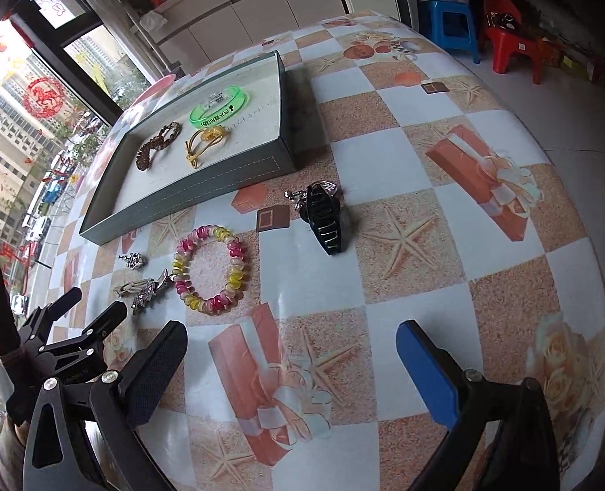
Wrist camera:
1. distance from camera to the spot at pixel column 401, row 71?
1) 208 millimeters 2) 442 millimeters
1
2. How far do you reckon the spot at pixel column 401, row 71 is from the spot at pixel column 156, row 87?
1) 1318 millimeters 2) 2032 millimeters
1
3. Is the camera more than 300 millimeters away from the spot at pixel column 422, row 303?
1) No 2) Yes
1
